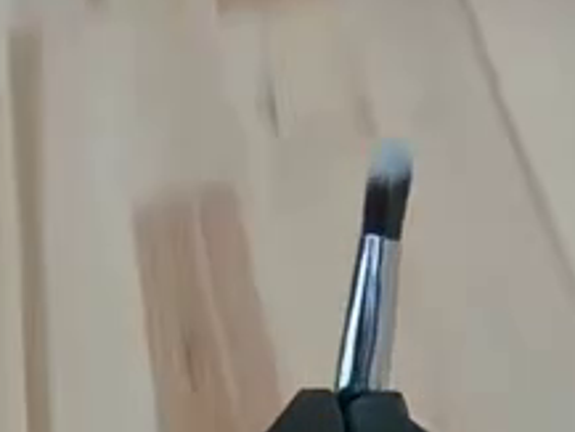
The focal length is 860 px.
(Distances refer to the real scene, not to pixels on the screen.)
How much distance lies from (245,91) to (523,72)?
0.322 feet

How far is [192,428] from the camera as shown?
26.2 centimetres

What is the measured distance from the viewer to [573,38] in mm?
303

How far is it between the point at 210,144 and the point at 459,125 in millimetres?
87

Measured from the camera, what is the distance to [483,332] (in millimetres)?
258

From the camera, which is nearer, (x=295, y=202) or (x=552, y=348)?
(x=552, y=348)

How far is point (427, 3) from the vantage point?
323 mm

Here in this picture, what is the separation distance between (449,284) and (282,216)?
61 mm

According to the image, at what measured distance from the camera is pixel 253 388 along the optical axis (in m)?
0.264

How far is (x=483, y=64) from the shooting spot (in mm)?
305

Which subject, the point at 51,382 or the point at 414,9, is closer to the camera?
the point at 51,382

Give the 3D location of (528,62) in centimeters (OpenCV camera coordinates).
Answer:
(8.2, -5.2, 30.2)

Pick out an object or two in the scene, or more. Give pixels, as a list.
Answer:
- thin dark-handled brush (372, 274)

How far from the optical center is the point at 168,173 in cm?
31.0

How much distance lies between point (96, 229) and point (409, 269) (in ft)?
0.366

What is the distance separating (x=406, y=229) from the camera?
0.280 m

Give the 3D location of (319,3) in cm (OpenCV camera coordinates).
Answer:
(1.2, -8.0, 33.4)

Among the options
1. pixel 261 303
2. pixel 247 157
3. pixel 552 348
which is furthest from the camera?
pixel 247 157
